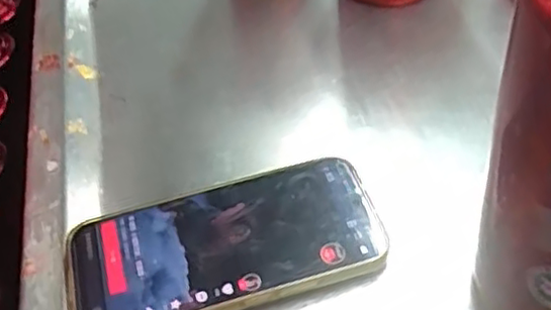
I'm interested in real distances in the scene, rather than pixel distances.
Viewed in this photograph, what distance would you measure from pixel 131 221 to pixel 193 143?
70 mm

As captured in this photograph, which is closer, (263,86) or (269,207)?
(269,207)

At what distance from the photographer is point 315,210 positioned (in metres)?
0.351

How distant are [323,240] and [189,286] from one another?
0.070 m

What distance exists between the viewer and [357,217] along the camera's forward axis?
34.8cm

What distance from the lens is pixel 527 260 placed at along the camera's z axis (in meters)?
0.260

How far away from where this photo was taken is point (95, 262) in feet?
1.120

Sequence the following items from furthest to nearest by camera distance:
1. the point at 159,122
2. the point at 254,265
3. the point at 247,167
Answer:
the point at 159,122 → the point at 247,167 → the point at 254,265

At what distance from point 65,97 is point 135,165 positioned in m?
0.078

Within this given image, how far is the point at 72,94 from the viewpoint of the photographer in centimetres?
44.1

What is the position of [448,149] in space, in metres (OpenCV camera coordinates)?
(0.101, -0.003, 0.395)

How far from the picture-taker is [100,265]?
34.0 cm

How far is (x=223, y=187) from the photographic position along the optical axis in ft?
1.235

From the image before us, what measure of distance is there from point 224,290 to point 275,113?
140mm

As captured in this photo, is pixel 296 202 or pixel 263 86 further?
pixel 263 86

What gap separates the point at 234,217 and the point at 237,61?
14.9 cm

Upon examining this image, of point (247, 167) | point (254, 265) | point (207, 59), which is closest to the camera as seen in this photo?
point (254, 265)

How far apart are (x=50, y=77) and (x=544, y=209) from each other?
34.2 cm

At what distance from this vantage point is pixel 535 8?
0.714 feet

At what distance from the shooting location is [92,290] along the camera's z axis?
12.99 inches

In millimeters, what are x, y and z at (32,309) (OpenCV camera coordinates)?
(-120, 77, 332)

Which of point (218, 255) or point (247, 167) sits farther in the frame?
point (247, 167)

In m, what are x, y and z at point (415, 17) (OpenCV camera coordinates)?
(0.098, -0.097, 0.476)
